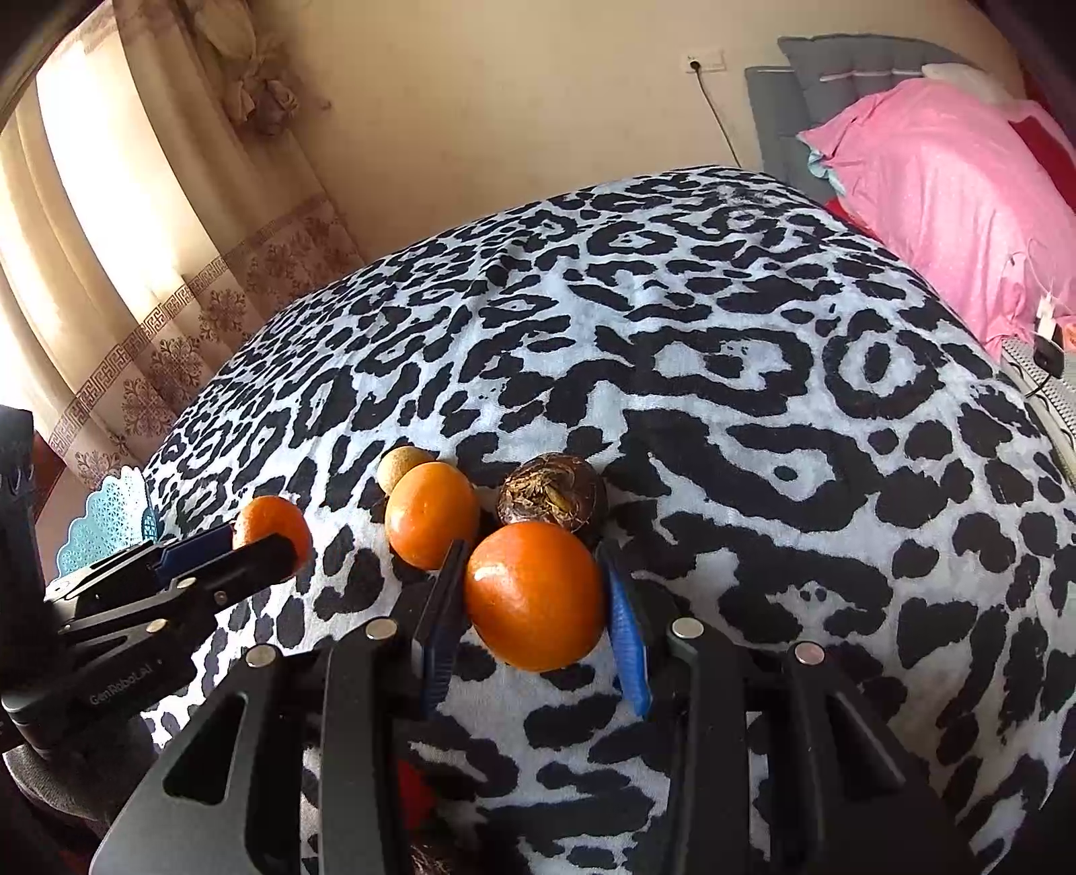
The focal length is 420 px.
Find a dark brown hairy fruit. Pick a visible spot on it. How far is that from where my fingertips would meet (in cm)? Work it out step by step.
Where the fingertips would meet: pixel (538, 558), depth ~ 12.9 cm
Dark brown hairy fruit: pixel (552, 495), depth ~ 13.9 cm
Forward = object depth - fingertip depth = 13.9 - 12.9 = 1.0 cm
Right of the fingertips ~ 0.5 cm
Down from the fingertips ~ -1.9 cm
Distance = sqrt(forward**2 + right**2 + down**2) = sqrt(1.0**2 + 0.5**2 + (-1.9)**2) = 2.2 cm
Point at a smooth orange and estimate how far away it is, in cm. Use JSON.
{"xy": [535, 596], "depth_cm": 9.4}
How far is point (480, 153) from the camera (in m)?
1.26
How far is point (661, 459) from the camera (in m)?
0.16
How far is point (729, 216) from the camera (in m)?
0.27
